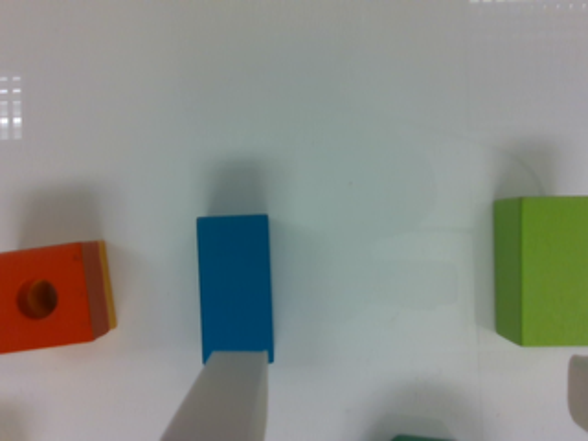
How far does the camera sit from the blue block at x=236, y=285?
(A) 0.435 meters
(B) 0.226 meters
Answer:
B
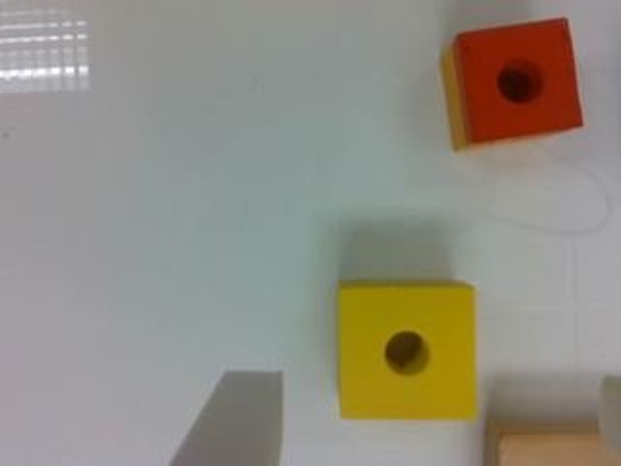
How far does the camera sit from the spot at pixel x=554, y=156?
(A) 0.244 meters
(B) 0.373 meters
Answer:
A
